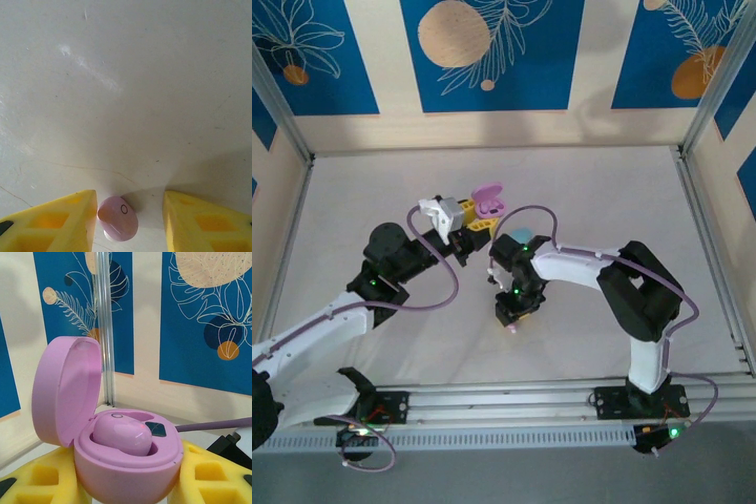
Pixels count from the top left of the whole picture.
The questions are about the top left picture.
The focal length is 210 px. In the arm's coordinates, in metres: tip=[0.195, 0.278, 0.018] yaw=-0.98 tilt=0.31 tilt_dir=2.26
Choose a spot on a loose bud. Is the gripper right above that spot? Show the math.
Loose bud: pixel (118, 219)
Spot straight below the gripper: (130, 200)
Error right in the image: about -0.002 m
Error up in the image: about -0.005 m
Image right, in the arm's axes = (cos(yaw), sin(yaw)) = (cos(-0.98), sin(-0.98)) = (0.557, -0.830)
Image up, in the arm's axes = (-sin(yaw), cos(yaw)) = (0.830, 0.557)
Move = error right * image right + error up * image up = -0.002 * (0.557, -0.830) + (-0.005) * (0.830, 0.557) = (-0.005, -0.001) m
Target = tip + move = (0.195, 0.278) + (-0.005, -0.001) = (0.190, 0.277) m
Length of the move = sqrt((-0.005)^2 + (-0.001)^2) = 0.005 m
Lined up (within 0.02 m)? 0.005 < 0.02, so yes
